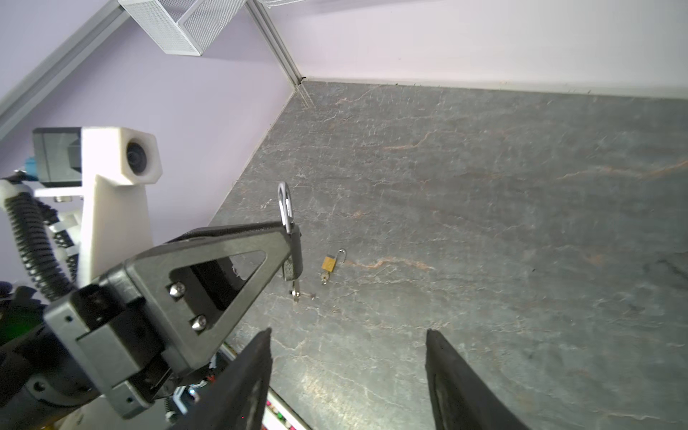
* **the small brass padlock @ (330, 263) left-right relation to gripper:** left
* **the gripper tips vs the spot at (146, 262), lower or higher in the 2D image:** lower
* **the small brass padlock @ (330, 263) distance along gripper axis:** 32.7 centimetres
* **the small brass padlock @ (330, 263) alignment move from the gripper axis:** left by 3.1 centimetres; down by 22.9 centimetres
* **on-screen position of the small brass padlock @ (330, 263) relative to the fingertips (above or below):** above
